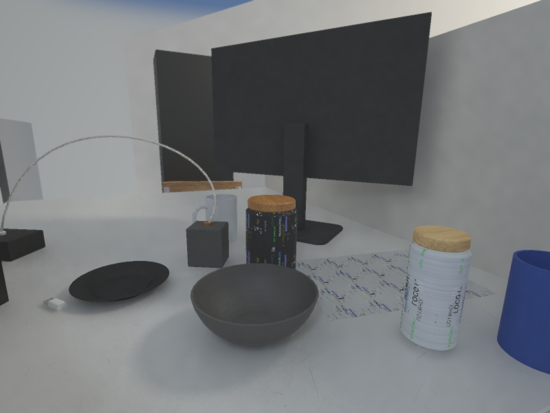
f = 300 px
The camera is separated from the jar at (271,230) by nineteen inches.
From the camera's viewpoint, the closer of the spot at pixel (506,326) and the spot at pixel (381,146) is the spot at pixel (506,326).
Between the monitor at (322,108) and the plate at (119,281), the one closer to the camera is the plate.
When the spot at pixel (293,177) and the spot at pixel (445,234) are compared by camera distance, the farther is the spot at pixel (293,177).
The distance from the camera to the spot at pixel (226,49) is thirty-two inches.
